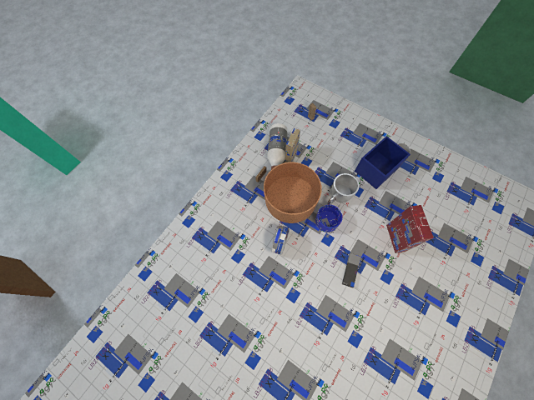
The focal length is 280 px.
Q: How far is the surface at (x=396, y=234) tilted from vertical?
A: 0 degrees
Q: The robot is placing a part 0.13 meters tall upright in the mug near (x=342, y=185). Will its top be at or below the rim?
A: no
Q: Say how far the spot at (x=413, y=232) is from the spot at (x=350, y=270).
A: 0.20 meters
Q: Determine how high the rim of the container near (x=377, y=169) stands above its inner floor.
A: 0.08 meters
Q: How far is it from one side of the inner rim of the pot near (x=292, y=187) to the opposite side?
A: 0.17 meters
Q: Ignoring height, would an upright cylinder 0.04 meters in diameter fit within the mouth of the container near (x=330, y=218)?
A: yes
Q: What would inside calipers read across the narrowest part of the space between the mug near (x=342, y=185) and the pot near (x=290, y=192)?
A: 0.03 meters
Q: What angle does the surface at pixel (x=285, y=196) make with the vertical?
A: 90 degrees
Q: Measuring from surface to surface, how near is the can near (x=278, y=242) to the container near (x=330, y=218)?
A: 0.09 meters
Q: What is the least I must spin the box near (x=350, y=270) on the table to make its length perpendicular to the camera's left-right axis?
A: 22 degrees
